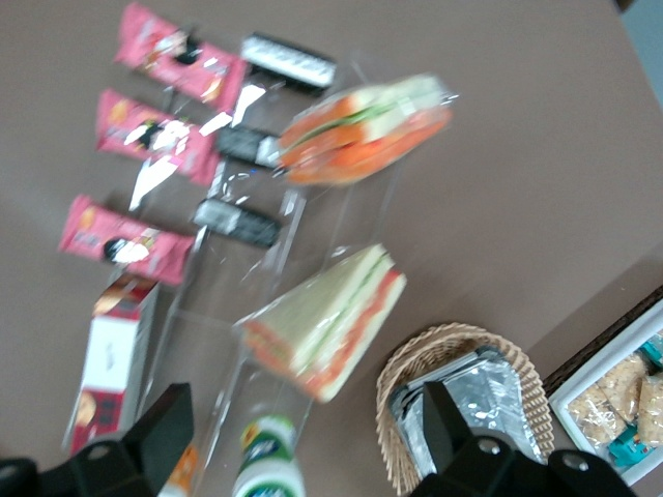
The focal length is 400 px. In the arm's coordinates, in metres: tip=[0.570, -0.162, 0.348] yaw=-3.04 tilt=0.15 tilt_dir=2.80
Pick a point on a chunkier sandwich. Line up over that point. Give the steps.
Chunkier sandwich: pixel (312, 335)
Spot straight below the gripper: (291, 239)
Offset right in the picture: about 0.007 m
Offset up in the picture: about -0.028 m
Picture right, in the arm's axes = (cos(yaw), sin(yaw)) = (cos(-3.04), sin(-3.04)) = (-0.995, -0.101)
Picture up, in the arm's axes = (-sin(yaw), cos(yaw)) = (0.101, -0.995)
Move = offset right * picture right + offset up * picture up = 0.007 * (-0.995, -0.101) + (-0.028) * (0.101, -0.995) = (-0.010, 0.027) m
Target = tip + move = (0.570, -0.162) + (-0.010, 0.027) = (0.560, -0.135) m
Distance to move = sqrt((-0.010)^2 + 0.027^2) = 0.029 m
Lined up before moving (within 0.02 m)? 0.029 >= 0.02, so no
